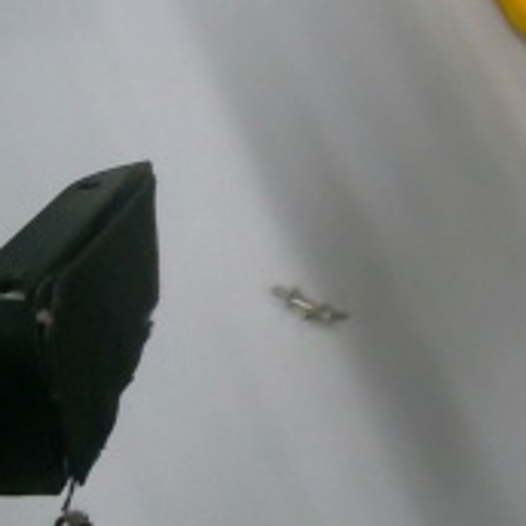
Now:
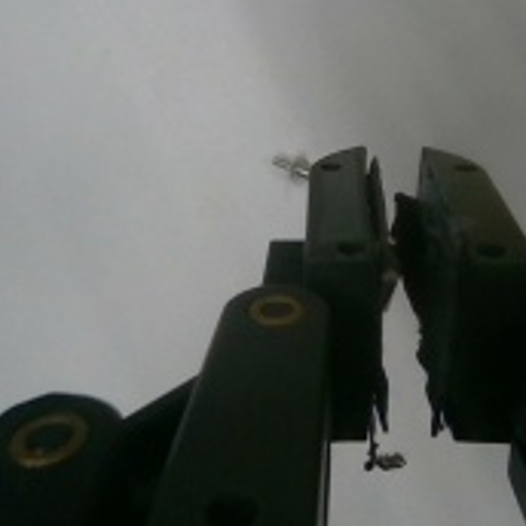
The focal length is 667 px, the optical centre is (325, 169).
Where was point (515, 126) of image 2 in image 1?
[475, 269]
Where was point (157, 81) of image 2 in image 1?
[174, 214]
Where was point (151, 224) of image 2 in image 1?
[160, 340]
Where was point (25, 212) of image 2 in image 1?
hidden
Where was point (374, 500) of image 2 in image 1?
out of view
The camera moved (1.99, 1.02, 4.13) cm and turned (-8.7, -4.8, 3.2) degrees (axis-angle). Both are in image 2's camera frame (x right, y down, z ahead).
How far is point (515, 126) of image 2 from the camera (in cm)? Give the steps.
Same point in image 1: (475, 269)
Lens distortion: small
Without the rotation = (475, 269) rotated by (8.7, 4.8, -3.2) degrees = (536, 158)
Shift in y = 158 - 126 = 32 px
Pixels from centre = 158 - 169 = -11 px
Depth = (focal length * move down - pixels from centre * move ahead) / shift = (667 * 1.02 - (-11) * 4.13) / 32 = (680.34 - (-45.43)) / 32 = 725.77 / 32 = 22.7 cm
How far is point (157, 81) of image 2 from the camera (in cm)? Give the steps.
Same point in image 1: (174, 214)
Lens distortion: small
Without the rotation = (174, 214) rotated by (8.7, 4.8, -3.2) degrees = (232, 119)
Shift in x = 232 - 157 = 75 px
Pixels from centre = 232 - 325 = -93 px
Depth = (focal length * move right - pixels from centre * move ahead) / shift = (667 * 1.99 - (-93) * 4.13) / 75 = (1327.33 - (-384.09)) / 75 = 1711.42 / 75 = 22.8 cm
